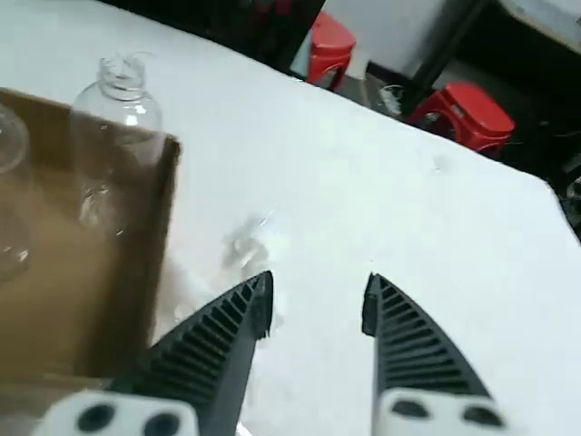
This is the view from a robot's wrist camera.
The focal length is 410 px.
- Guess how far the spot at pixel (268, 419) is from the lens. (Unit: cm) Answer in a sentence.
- From the lens, the spot at pixel (268, 419) is about 23 centimeters away.
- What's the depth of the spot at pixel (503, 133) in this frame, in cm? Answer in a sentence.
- The z-distance from the camera to the spot at pixel (503, 133) is 141 centimeters.
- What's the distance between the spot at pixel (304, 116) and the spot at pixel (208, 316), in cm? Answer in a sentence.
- The direct distance between the spot at pixel (304, 116) and the spot at pixel (208, 316) works out to 34 centimeters.
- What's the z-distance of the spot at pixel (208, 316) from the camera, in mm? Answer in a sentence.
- From the viewpoint of this photo, the spot at pixel (208, 316) is 106 millimeters away.
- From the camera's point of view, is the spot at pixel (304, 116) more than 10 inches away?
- yep
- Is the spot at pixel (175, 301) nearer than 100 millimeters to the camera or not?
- nope
